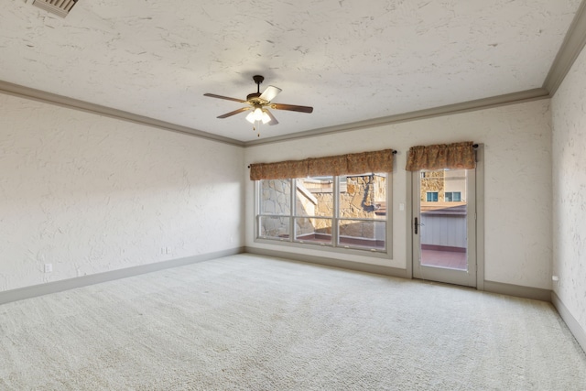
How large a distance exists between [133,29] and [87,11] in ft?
1.05

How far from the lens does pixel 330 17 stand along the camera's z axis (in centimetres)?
225

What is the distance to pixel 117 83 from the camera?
3.51 meters

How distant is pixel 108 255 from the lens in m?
4.42

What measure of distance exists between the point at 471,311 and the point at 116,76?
4874 mm

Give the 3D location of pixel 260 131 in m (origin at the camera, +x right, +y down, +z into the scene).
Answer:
(-0.65, -1.28, 5.73)

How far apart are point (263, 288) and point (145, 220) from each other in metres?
2.43

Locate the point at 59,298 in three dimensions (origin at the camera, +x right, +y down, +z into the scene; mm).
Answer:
(-2971, 1319, 3648)

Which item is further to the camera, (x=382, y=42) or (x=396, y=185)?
(x=396, y=185)

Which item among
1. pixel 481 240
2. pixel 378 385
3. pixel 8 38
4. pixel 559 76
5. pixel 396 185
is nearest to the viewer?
pixel 378 385

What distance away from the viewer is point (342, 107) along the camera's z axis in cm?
435

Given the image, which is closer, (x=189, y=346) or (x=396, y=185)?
(x=189, y=346)

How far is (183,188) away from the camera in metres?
5.50

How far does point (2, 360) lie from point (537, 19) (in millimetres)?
5011

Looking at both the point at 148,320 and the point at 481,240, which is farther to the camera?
the point at 481,240

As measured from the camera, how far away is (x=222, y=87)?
3.57 m

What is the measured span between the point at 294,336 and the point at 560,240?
3.11m

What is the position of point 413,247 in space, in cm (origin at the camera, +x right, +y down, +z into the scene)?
(193, 84, 459)

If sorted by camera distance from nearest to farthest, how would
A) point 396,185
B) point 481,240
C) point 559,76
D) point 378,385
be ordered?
point 378,385 < point 559,76 < point 481,240 < point 396,185

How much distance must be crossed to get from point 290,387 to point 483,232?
347 centimetres

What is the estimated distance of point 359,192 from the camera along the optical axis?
5332mm

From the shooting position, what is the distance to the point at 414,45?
262 centimetres

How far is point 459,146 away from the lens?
13.5ft
